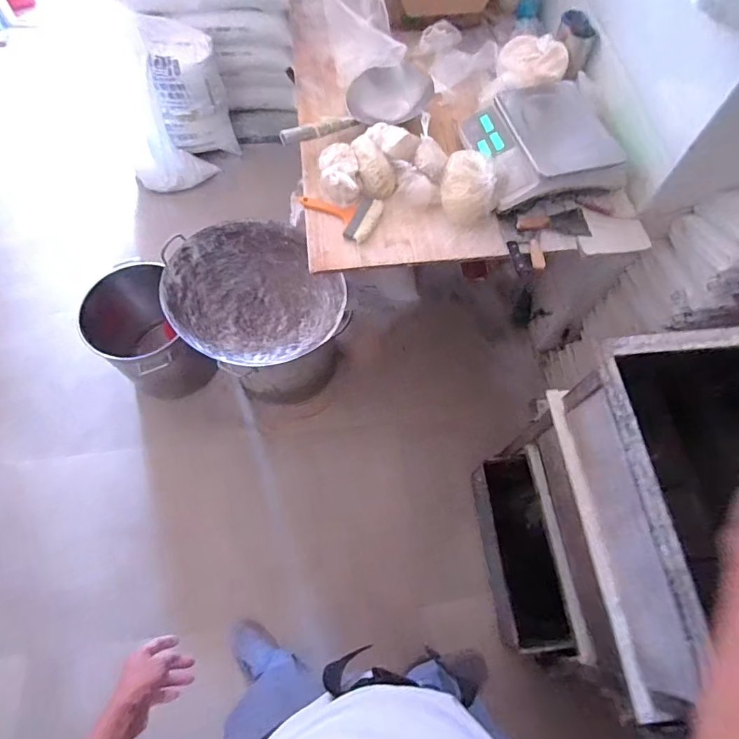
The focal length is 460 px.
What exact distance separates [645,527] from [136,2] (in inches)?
95.34

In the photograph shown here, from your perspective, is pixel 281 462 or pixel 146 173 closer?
pixel 281 462

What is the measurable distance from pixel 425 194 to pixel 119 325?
105.4 centimetres

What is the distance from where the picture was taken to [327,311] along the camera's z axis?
1.421 metres

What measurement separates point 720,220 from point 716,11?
436 mm

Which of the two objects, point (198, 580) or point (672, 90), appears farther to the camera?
point (198, 580)

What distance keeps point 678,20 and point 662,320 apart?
2.174 ft

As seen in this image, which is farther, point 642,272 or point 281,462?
point 281,462

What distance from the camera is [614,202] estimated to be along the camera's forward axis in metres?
1.119

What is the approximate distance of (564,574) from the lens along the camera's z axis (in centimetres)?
117.2

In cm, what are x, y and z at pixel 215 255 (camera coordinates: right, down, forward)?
(-47.2, -35.2, 141.5)

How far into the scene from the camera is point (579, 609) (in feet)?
3.688

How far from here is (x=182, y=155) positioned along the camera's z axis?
1.964 m

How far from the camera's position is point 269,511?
152.2 centimetres

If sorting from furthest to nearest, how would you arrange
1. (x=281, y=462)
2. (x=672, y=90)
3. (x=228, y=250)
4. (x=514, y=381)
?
(x=514, y=381), (x=281, y=462), (x=228, y=250), (x=672, y=90)

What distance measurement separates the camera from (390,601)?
1408 millimetres

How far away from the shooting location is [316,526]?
1.528 meters

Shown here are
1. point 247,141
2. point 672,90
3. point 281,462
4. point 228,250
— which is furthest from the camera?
point 247,141

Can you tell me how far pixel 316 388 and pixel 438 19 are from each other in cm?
121.0

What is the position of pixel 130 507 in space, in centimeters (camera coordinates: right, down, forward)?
(-92.8, 53.4, 178.7)

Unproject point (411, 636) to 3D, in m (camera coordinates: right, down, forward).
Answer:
(0.124, 0.780, 1.344)

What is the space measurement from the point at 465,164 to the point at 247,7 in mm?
1394

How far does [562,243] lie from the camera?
1103 mm
